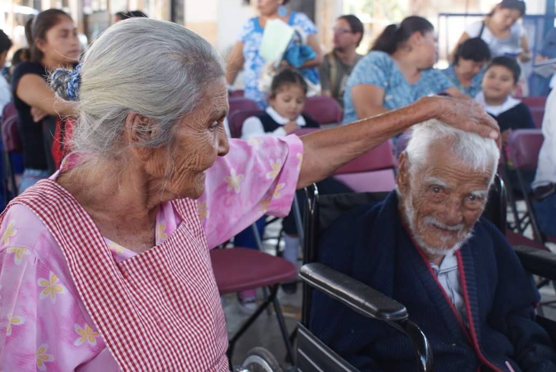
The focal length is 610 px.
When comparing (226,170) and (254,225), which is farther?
(254,225)

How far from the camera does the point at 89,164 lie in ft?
4.50

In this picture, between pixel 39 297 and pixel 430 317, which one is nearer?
pixel 39 297

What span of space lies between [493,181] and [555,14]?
664 centimetres

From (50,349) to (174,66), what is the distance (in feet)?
2.06

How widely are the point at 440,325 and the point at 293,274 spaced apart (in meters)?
0.93

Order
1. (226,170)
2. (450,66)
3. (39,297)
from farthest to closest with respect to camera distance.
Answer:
(450,66) → (226,170) → (39,297)

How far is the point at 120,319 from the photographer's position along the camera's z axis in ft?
4.21

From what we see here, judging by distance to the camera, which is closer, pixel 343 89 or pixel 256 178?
pixel 256 178

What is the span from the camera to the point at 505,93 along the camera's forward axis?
4.78 meters

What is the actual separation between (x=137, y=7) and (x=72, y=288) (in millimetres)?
12769

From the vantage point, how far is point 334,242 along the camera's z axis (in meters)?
2.01

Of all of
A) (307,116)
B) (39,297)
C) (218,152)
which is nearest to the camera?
(39,297)

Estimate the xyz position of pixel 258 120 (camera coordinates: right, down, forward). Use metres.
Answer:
(-0.13, -0.45, 4.22)

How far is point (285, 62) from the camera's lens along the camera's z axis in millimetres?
5169

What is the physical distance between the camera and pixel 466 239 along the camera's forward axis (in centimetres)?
205

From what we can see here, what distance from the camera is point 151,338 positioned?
131 centimetres

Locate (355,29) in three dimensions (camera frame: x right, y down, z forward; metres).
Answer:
(0.81, -1.64, 6.41)

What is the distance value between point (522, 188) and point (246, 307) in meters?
1.74

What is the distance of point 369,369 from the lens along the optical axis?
1809 mm

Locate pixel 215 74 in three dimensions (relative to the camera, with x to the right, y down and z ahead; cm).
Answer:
(-14, -25, 136)

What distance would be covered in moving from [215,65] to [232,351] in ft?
5.63

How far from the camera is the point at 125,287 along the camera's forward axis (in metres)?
1.32
